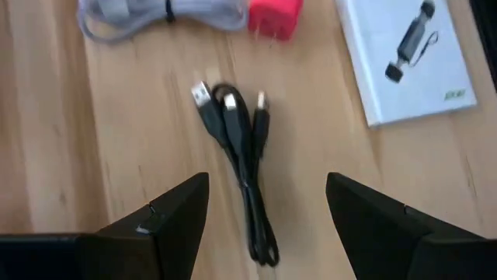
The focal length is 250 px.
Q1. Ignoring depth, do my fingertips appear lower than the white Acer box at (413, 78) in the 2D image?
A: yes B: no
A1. A

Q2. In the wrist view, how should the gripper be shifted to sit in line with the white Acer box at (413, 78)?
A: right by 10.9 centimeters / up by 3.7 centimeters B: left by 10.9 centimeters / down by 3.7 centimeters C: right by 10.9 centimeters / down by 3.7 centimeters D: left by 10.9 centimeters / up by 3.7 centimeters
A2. A

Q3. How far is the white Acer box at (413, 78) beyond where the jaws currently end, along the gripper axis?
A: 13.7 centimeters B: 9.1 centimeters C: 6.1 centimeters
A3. B

